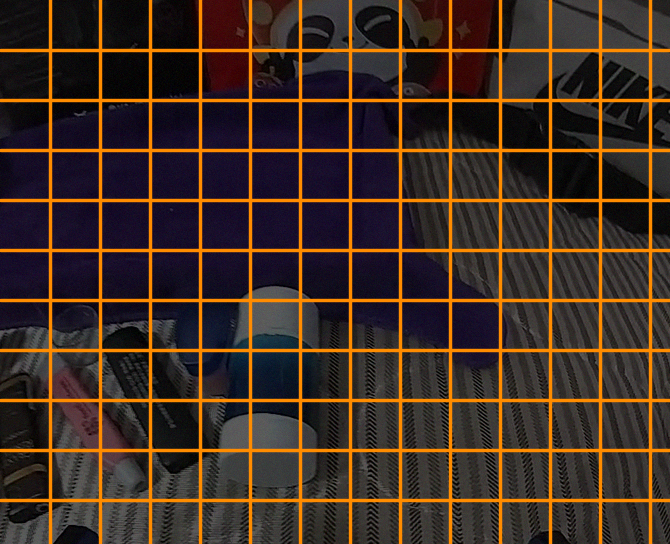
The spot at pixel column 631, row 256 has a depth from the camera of 28 cm.
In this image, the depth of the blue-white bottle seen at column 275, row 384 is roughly 17 cm.
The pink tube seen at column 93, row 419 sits 18 cm from the camera.
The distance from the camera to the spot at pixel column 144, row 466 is 18 cm.
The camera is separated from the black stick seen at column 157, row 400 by 19 cm.
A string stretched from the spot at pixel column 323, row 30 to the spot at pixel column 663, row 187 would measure 27 cm.
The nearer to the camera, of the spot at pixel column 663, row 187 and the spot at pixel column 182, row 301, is the spot at pixel column 182, row 301.
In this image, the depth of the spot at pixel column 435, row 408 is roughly 20 cm.
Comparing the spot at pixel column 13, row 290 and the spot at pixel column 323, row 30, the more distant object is the spot at pixel column 323, row 30.
